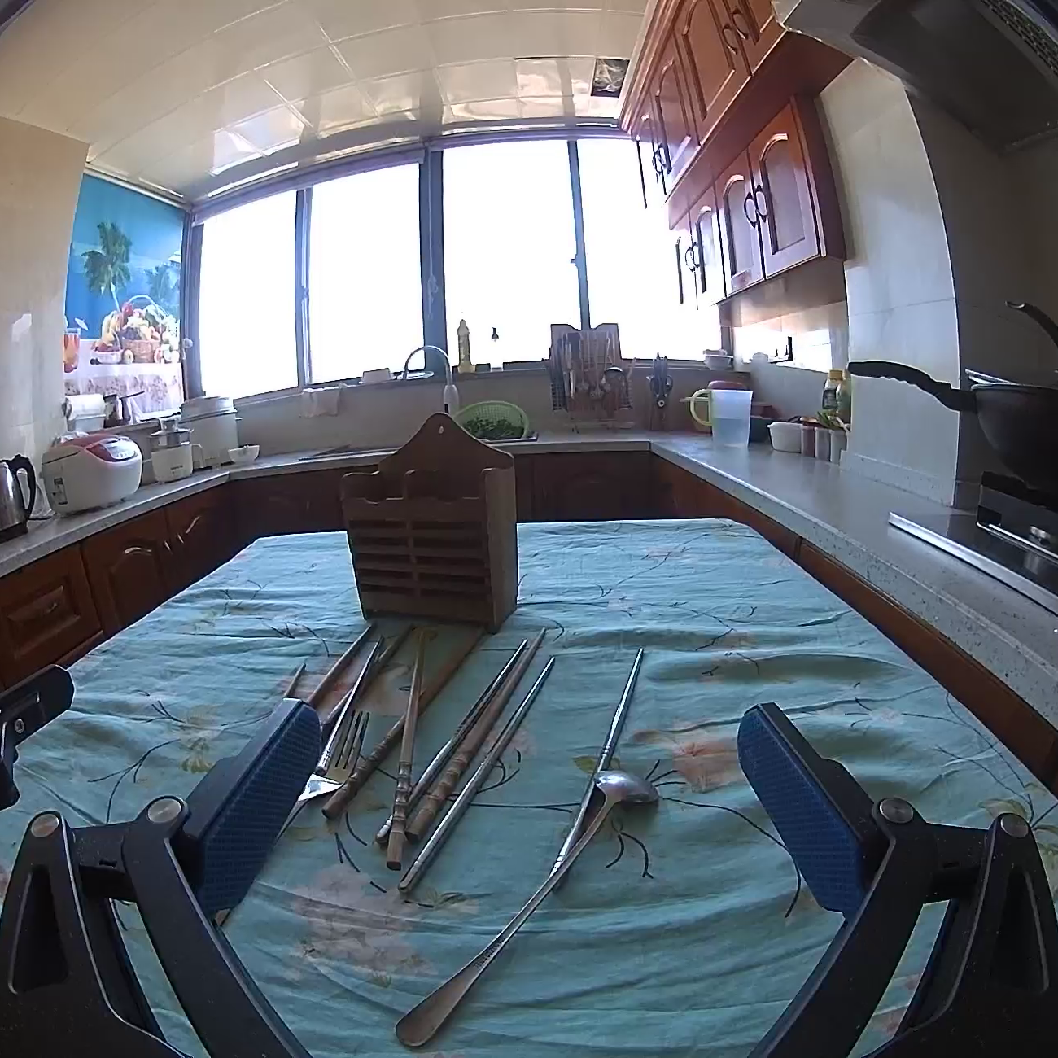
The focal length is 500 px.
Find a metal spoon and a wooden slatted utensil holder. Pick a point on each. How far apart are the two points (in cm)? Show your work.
Metal spoon: pixel (622, 788), depth ≈ 23.0 cm
Wooden slatted utensil holder: pixel (432, 519), depth ≈ 41.1 cm
Difference in the image plane ≈ 19.4 cm
Depth difference = 41.1 − 23.0 = 18.1 cm
Total distance = √(difference in the image plane² + depth difference²) = √(19.4² + 18.1²) = 26.5 cm
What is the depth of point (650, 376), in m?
1.735
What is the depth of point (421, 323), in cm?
202.4
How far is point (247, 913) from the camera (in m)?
0.154
